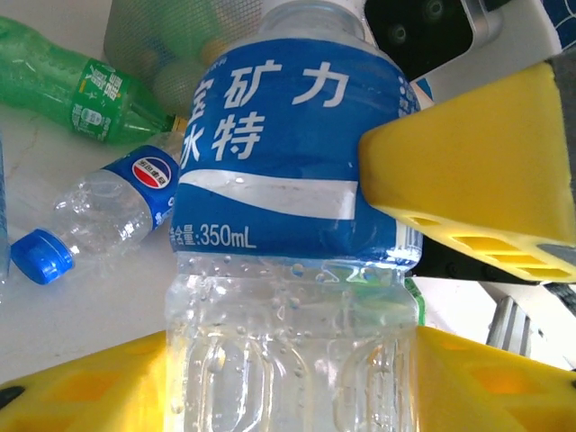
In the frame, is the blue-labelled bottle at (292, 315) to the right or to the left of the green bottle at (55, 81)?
Right
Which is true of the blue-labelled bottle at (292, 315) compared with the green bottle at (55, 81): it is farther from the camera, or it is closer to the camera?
Closer
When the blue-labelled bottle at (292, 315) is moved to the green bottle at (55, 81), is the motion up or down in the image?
Up
